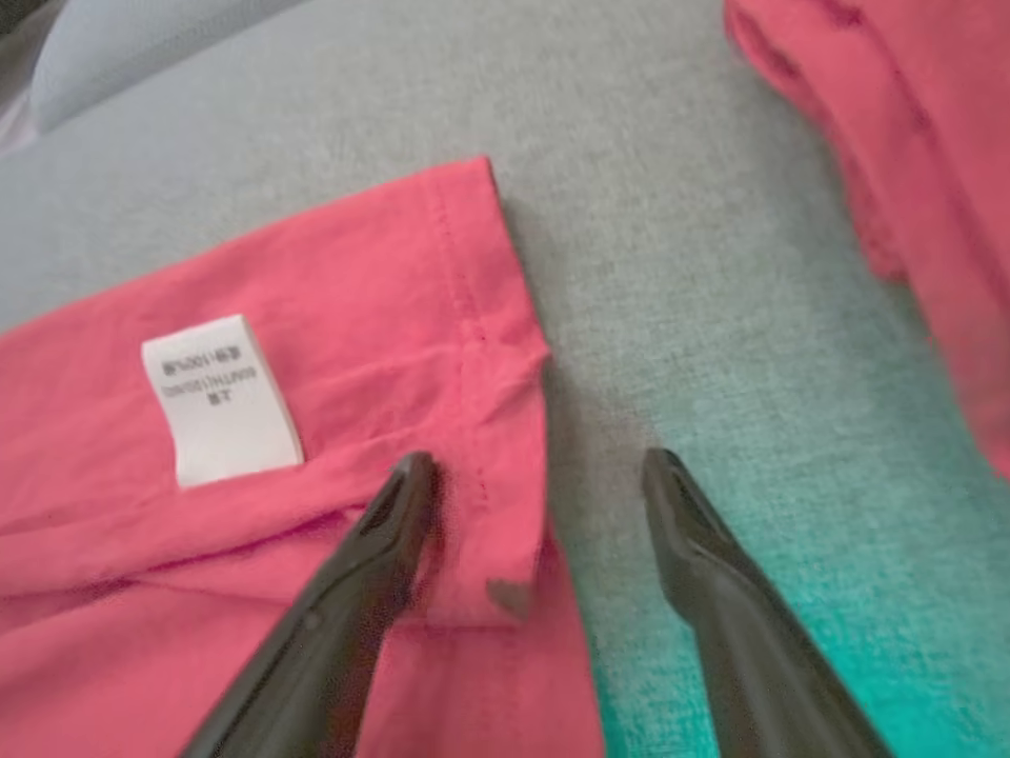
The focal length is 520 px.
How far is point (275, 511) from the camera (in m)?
0.102
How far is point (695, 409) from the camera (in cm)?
10.1
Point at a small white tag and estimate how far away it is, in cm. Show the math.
Pixel: (230, 424)
Opposite edges: (200, 325), (242, 474)
Size in the image = √((242 − 200)² + (474 − 325)²) = 155 px
Actual size ≈ 3.2 cm
Depth = focal length × actual size ÷ size in the image = 520 × 3.2 ÷ 155 = 10.7 cm
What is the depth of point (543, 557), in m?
0.091
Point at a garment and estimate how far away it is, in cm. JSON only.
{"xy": [123, 577], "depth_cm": 10.8}
